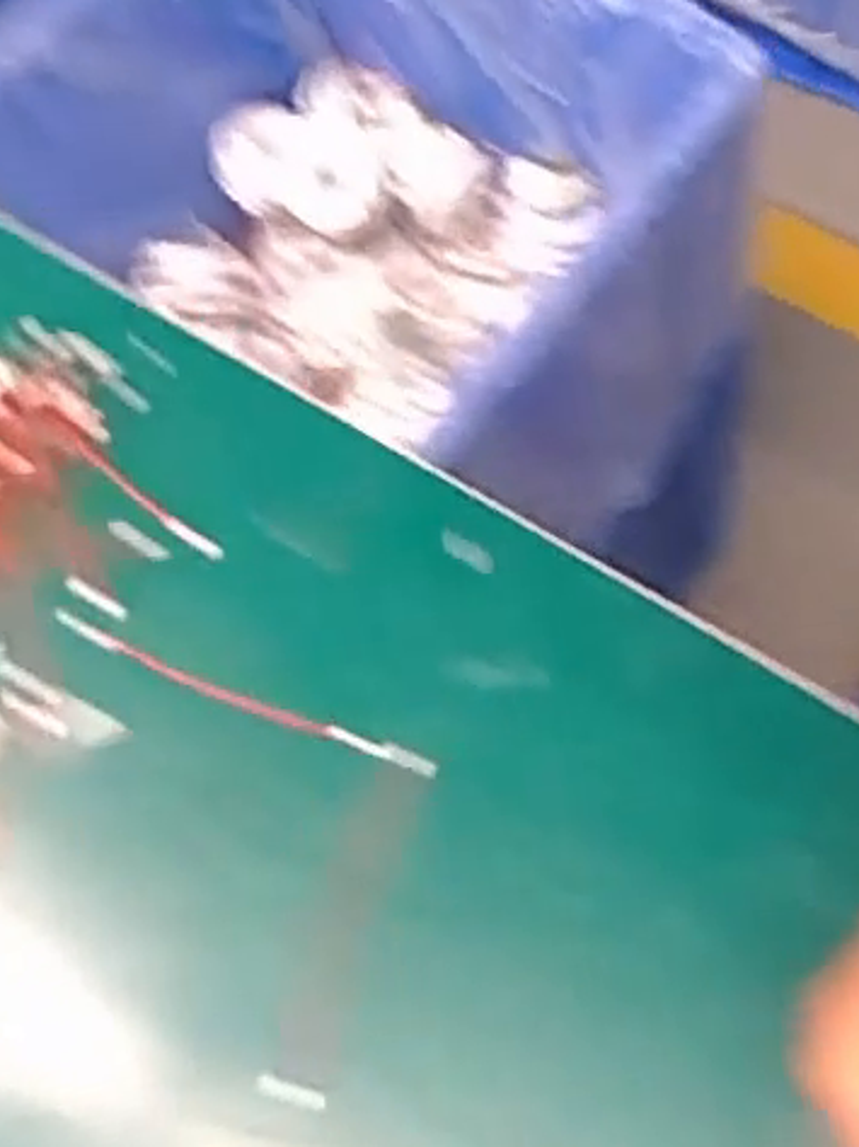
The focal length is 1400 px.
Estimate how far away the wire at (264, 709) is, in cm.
45.4
